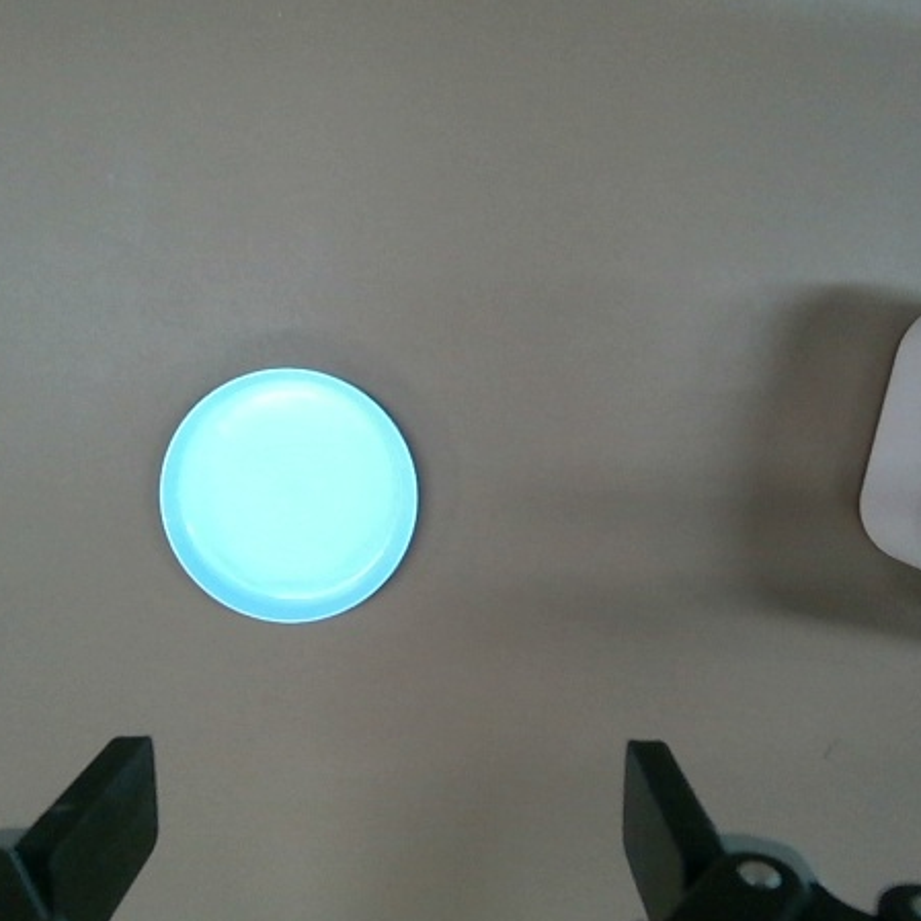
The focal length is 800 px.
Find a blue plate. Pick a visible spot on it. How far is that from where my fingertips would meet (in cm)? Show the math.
Where the fingertips would meet: pixel (389, 785), depth ≈ 16.4 cm
Blue plate: pixel (292, 495), depth ≈ 58.9 cm
Ahead = object depth - fingertip depth = 58.9 - 16.4 = 42.5 cm
Right of the fingertips ≈ -9.8 cm
Down from the fingertips ≈ -5.4 cm
Total distance = sqrt(ahead^2 + right^2 + down^2) = sqrt(42.5^2 + (-9.8)^2 + (-5.4)^2) = 43.9 cm
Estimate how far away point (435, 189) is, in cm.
57.1
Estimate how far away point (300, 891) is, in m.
0.63
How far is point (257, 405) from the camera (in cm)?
57.8
